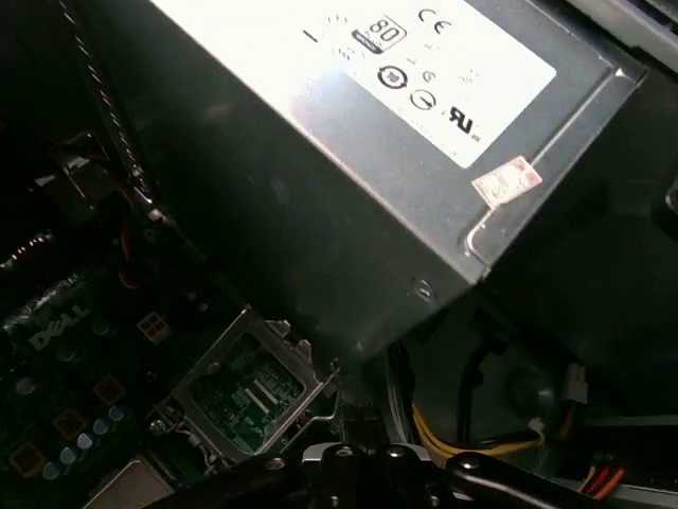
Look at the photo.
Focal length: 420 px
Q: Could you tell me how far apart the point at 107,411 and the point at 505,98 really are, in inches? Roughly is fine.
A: 7 inches
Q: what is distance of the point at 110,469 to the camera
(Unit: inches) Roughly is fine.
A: 7 inches
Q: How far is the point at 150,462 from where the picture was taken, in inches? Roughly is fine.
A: 7 inches
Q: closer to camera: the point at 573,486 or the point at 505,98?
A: the point at 505,98
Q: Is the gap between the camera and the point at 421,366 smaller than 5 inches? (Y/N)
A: N
